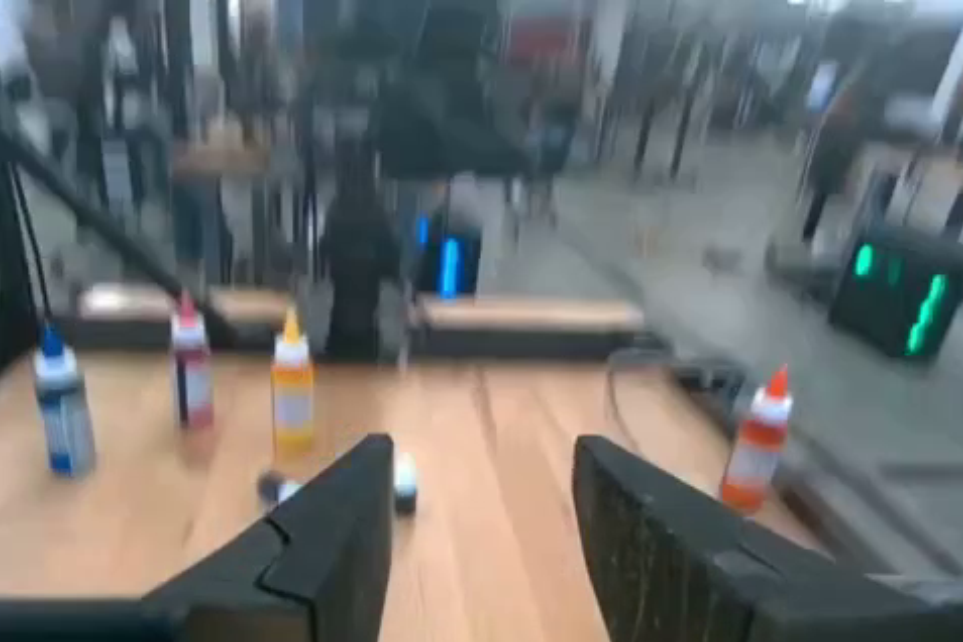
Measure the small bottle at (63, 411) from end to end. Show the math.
True span: about 11.7 cm
Endpoints: (50, 327), (74, 474)
Apparent span = sqrt((74 - 50)^2 + (474 - 327)^2) = 149 px
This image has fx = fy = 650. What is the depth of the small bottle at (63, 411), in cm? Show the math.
Distance = focal length * true span / apparent span = 650 * 11.7 / 149 = 51.0 cm
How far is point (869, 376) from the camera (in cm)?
275.5
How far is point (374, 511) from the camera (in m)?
0.079
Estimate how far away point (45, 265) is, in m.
0.704
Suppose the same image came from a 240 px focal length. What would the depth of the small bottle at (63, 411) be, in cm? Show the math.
Distance = focal length * true span / apparent span = 240 * 11.7 / 149 = 18.8 cm
